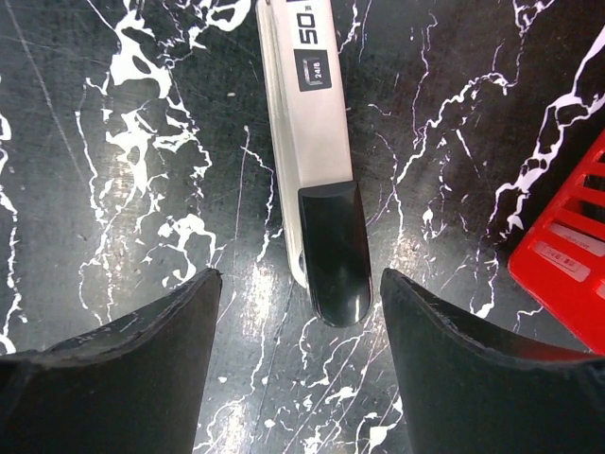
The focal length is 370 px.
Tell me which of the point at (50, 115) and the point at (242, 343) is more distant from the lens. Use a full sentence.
Of the two, the point at (50, 115) and the point at (242, 343), the farther is the point at (242, 343).

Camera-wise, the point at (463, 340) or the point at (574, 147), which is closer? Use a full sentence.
Of the point at (574, 147) and the point at (463, 340), the one nearer the lens is the point at (463, 340).

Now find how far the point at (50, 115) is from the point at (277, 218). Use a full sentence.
The real-world distance between the point at (277, 218) and the point at (50, 115) is approximately 12.1 cm.

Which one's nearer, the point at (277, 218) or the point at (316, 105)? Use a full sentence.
The point at (277, 218) and the point at (316, 105) differ in depth, and the closer of them is the point at (316, 105).

